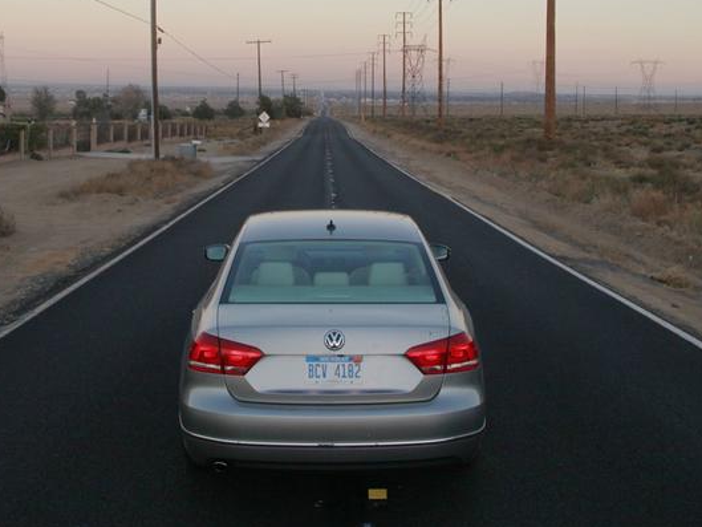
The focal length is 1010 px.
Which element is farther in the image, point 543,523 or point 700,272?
point 700,272

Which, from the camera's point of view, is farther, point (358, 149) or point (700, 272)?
point (358, 149)

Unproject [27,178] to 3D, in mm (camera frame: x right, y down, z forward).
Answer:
(-12055, -3163, 37471)

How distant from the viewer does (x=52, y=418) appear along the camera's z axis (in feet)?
22.7

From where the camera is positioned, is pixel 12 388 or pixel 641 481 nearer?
pixel 641 481

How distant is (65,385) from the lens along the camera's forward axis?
7.84 m

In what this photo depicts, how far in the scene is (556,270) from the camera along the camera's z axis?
48.5 feet

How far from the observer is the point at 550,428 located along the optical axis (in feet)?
22.3

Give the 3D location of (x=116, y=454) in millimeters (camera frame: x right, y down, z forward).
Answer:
(-1433, 1166, 6147)

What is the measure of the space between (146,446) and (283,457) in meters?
1.61

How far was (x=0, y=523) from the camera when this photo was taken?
5.07 m

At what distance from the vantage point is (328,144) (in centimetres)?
7356

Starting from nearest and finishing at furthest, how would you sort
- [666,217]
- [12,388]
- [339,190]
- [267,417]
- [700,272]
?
[267,417], [12,388], [700,272], [666,217], [339,190]

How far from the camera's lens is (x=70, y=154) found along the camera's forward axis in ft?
180

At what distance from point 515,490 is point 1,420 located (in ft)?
11.6

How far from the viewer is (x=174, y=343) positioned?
9.35 m

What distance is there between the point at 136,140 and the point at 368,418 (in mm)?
70752

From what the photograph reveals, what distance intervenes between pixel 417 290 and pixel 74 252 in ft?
39.3

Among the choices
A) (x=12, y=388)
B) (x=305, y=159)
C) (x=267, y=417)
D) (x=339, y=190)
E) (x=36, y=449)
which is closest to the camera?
(x=267, y=417)

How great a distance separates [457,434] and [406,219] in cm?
224

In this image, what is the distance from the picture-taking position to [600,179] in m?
31.1

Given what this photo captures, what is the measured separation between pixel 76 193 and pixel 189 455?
25.1m

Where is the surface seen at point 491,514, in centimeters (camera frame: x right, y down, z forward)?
(73, 131, 529)
